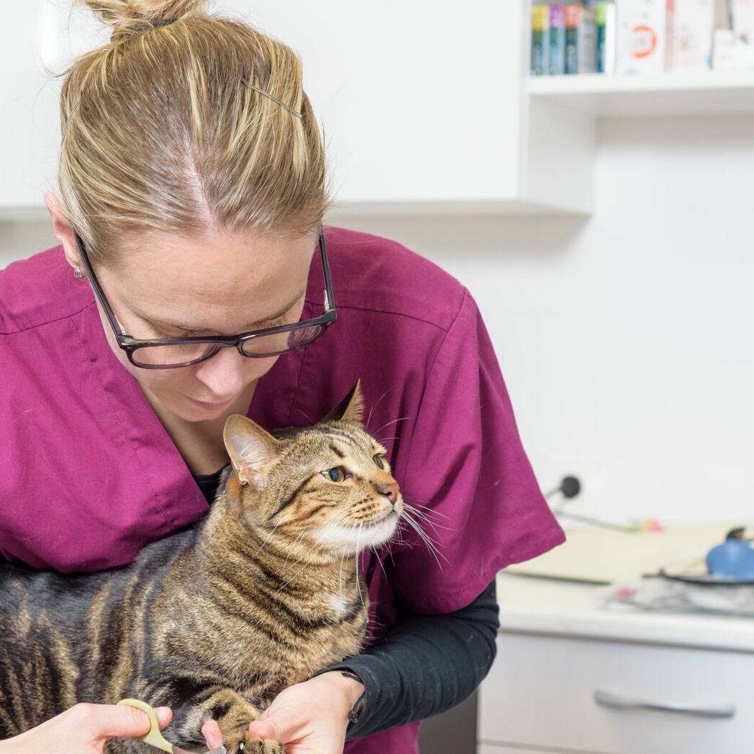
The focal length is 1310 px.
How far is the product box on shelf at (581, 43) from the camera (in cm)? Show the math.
Edges: (579, 3), (580, 74)
Physical size ≈ 11.6 cm
Size in the image = √((580 - 579)² + (74 - 3)²) = 71 px
Depth = focal length · physical size / size in the image = 1310 · 11.6 / 71 = 214.0 cm
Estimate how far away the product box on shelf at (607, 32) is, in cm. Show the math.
Edges: (605, 0), (606, 74)
Physical size ≈ 12.2 cm
Size in the image = √((606 - 605)² + (74 - 0)²) = 74 px
Depth = focal length · physical size / size in the image = 1310 · 12.2 / 74 = 216.0 cm
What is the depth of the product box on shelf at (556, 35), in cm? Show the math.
Edges: (557, 3), (555, 75)
Physical size ≈ 11.6 cm
Size in the image = √((557 - 555)² + (75 - 3)²) = 72 px
Depth = focal length · physical size / size in the image = 1310 · 11.6 / 72 = 211.1 cm
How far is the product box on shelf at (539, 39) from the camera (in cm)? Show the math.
Edges: (540, 4), (538, 76)
Physical size ≈ 11.7 cm
Size in the image = √((540 - 538)² + (76 - 4)²) = 72 px
Depth = focal length · physical size / size in the image = 1310 · 11.7 / 72 = 212.9 cm
